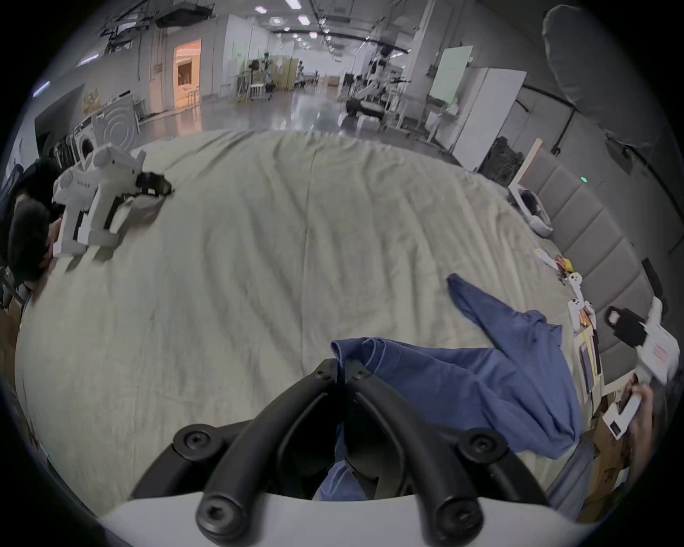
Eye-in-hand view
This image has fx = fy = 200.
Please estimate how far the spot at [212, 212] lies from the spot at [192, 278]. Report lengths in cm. approx. 13.8 centimeters
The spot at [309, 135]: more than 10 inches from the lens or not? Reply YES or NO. YES
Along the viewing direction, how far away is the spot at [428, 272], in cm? approx. 30.0 centimeters
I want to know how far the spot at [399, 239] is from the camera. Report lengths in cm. approx. 33.2 centimeters
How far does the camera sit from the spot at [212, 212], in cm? approx. 29.2 centimeters
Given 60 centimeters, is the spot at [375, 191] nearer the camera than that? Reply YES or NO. YES
